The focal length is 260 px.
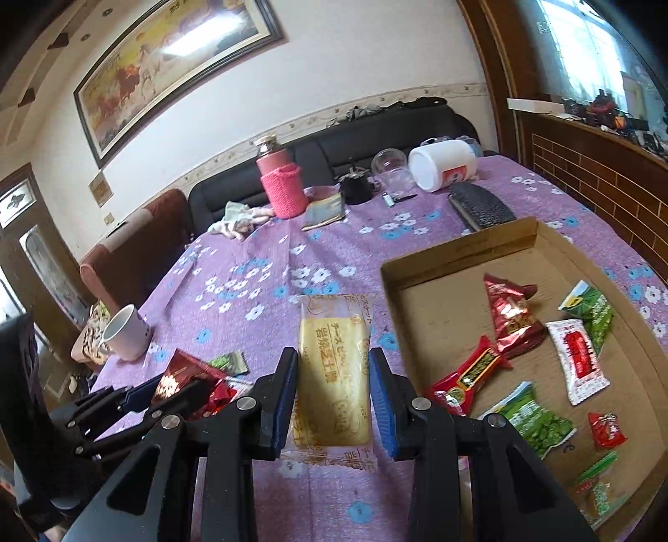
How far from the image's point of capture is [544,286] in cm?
19.3

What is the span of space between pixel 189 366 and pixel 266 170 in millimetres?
448

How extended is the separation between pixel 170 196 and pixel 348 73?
1477 millimetres

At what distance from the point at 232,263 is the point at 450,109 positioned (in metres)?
1.46

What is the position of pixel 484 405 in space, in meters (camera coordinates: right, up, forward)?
(0.109, -0.083, 0.143)

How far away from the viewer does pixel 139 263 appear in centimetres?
119.5

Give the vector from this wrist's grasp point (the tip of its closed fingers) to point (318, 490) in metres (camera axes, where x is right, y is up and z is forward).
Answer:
(-0.009, -0.106, 0.009)

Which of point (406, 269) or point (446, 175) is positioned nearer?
point (406, 269)

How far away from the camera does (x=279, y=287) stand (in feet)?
1.11

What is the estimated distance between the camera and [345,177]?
18.84 inches

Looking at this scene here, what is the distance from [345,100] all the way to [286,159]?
1.21 meters

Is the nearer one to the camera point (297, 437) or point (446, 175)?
point (297, 437)

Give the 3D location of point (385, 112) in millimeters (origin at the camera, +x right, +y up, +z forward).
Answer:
(324, 1015, 1207)

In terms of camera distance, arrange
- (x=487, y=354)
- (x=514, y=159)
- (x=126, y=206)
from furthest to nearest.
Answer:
(x=126, y=206) → (x=514, y=159) → (x=487, y=354)

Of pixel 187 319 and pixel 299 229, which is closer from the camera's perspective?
pixel 187 319

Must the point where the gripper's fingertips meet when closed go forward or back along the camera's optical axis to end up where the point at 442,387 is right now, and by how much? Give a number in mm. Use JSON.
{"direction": "forward", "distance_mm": 29}

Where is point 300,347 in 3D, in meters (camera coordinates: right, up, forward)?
(-0.014, -0.029, 0.123)

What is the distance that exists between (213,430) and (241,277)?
0.38 meters

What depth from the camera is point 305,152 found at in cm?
130.4

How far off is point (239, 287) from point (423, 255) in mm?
281

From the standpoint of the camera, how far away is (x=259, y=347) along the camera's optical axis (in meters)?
0.27

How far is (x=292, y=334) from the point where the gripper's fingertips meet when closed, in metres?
0.14

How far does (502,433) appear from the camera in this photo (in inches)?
2.21

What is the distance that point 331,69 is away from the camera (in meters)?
1.15

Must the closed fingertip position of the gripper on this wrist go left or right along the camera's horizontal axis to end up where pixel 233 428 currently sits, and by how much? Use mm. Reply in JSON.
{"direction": "left", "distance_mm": 30}

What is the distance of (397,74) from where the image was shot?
3.740 feet

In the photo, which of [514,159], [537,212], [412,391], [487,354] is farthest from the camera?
[514,159]
